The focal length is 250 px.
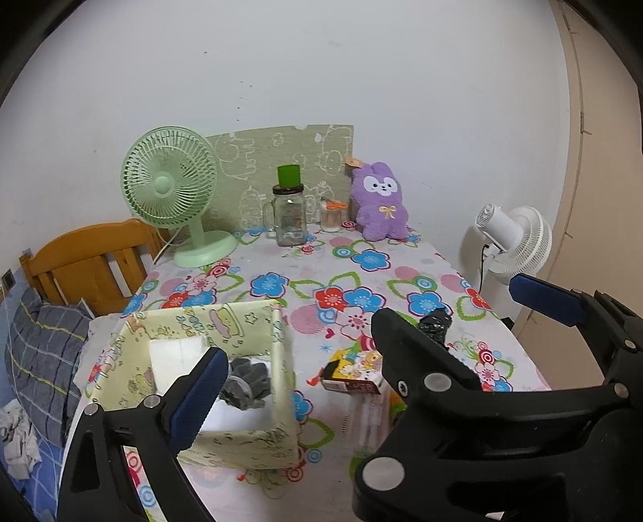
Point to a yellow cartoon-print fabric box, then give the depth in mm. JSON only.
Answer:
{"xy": [240, 321], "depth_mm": 261}

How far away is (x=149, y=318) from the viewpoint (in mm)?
241

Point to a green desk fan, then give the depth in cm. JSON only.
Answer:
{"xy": [168, 180], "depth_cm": 36.2}

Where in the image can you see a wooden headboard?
(93,261)

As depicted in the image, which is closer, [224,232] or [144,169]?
[144,169]

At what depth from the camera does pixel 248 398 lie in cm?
22.4

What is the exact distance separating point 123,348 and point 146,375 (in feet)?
0.17

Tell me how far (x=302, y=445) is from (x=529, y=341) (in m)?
1.44

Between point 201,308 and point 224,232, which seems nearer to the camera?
point 201,308

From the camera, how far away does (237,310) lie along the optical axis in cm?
25.5

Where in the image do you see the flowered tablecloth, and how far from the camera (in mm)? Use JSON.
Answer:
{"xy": [361, 261], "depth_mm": 515}

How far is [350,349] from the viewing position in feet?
1.06

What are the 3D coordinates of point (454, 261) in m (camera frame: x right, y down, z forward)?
(0.506, -0.074, 0.867)

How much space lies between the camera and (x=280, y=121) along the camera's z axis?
0.53 m

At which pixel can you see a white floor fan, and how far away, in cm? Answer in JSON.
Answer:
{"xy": [514, 237], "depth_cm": 60.2}

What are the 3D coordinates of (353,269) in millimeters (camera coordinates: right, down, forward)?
(58, -22, 489)

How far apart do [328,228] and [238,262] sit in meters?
0.25

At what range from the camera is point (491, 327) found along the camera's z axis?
33.7 centimetres

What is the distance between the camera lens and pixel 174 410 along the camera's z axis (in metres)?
0.06

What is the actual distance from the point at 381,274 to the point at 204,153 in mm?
414

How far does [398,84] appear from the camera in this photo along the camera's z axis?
0.50 m

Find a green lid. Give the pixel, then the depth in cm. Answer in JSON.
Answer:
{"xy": [289, 176], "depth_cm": 49.9}

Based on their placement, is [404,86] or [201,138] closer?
[201,138]
